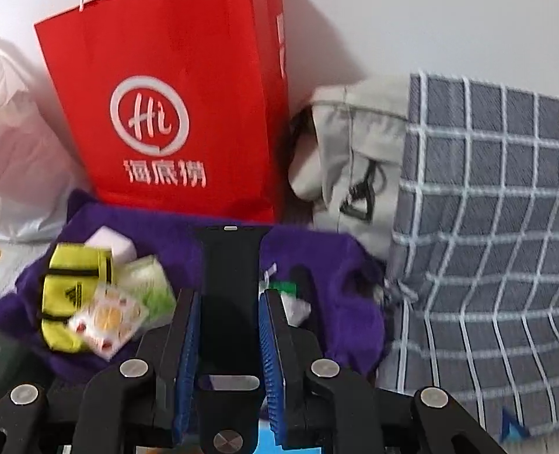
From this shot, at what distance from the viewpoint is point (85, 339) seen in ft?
0.91

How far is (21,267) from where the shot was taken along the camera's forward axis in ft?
1.23

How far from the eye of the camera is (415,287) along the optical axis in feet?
0.99

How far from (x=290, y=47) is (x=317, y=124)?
11.9 cm

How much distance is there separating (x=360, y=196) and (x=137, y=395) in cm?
30.3

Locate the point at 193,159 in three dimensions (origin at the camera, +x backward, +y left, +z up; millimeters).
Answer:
(-342, 84, 66)

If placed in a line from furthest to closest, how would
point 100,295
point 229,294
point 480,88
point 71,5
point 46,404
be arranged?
point 71,5 → point 100,295 → point 480,88 → point 229,294 → point 46,404

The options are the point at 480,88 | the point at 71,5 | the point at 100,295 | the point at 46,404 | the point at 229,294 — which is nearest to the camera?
the point at 46,404

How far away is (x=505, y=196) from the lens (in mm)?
258

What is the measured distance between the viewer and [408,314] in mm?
291

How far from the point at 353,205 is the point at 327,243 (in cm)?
4.7

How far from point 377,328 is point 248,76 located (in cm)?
23.1

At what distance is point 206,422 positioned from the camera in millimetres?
108

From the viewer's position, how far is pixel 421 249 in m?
0.28

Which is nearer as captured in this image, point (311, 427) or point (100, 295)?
point (311, 427)

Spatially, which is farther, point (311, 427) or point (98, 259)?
point (98, 259)

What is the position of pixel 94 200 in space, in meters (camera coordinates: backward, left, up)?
(-0.412, 0.233, 0.032)

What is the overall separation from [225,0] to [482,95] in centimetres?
21.4

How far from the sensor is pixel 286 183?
402mm

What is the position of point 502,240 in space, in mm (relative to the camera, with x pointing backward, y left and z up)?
(-275, -199, -14)

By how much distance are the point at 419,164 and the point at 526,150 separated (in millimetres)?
108

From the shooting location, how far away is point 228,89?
0.29 metres

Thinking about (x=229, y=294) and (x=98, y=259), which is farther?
(x=98, y=259)
